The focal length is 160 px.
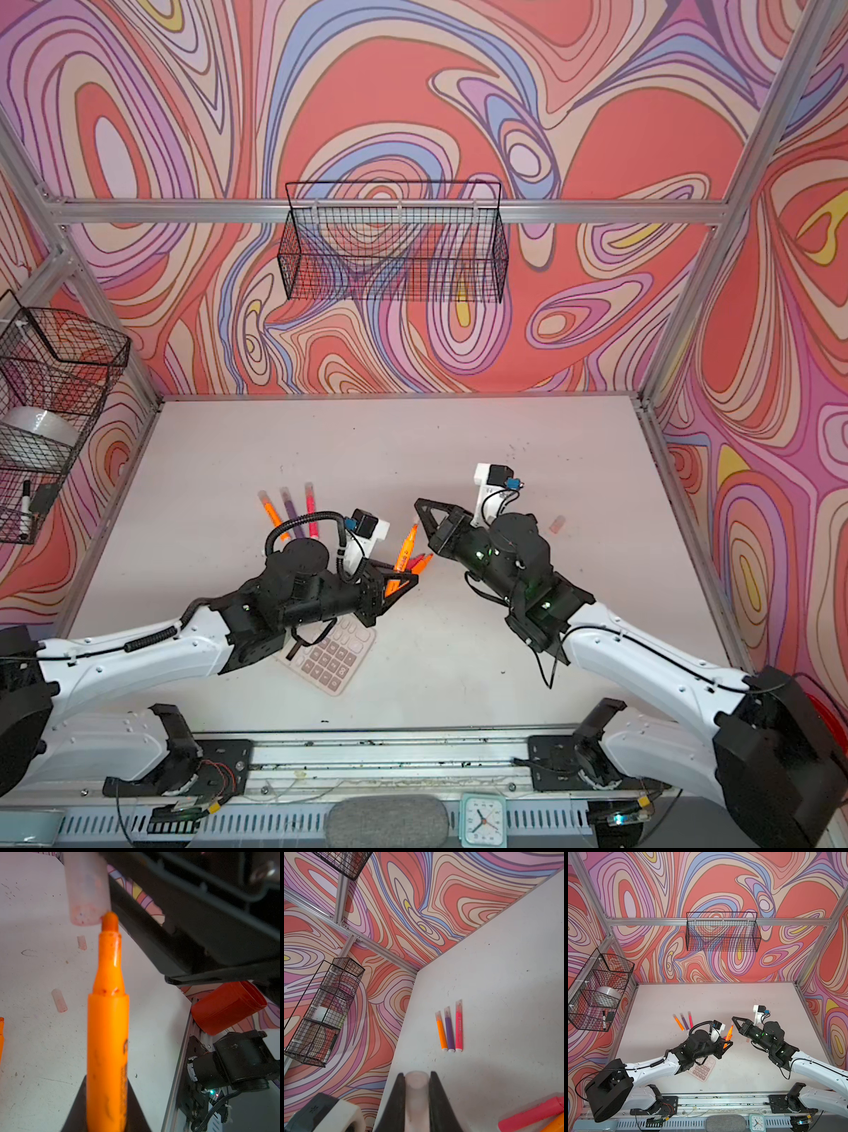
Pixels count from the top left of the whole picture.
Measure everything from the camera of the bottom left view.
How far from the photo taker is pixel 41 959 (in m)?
0.288

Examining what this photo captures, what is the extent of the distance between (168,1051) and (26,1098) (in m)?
0.299

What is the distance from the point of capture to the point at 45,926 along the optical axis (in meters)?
0.338

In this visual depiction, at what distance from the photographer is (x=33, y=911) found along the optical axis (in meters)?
0.339

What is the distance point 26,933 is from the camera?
293 millimetres

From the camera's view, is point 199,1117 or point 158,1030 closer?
point 199,1117

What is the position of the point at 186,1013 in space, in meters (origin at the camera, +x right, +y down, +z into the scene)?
(0.135, 0.061, 0.552)

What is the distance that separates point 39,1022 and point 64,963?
0.139 metres

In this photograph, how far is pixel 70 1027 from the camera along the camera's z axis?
0.854 feet

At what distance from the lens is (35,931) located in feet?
1.025

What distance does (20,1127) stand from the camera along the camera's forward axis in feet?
0.520

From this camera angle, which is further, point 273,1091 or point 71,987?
point 273,1091

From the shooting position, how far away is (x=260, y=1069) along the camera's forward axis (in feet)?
1.009

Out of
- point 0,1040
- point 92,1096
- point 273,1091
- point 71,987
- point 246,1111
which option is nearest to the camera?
point 92,1096

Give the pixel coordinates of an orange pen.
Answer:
(107, 1050)

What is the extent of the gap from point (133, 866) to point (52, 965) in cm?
29.9

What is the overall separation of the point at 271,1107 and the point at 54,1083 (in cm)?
63.8

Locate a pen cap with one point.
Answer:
(87,885)

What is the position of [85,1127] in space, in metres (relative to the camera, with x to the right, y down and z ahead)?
(-0.019, 0.044, 0.054)
